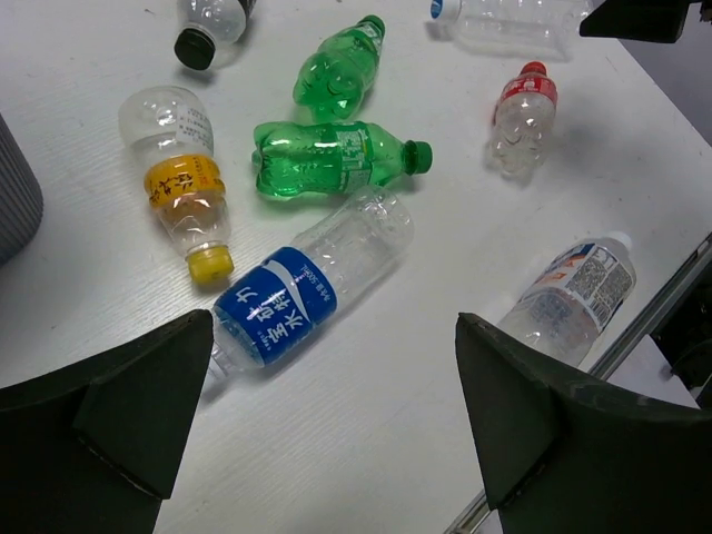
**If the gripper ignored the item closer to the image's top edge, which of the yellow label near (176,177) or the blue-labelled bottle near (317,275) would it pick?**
the blue-labelled bottle

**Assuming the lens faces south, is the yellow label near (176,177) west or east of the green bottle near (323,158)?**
east

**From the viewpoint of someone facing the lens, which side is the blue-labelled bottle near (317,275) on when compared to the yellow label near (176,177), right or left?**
left

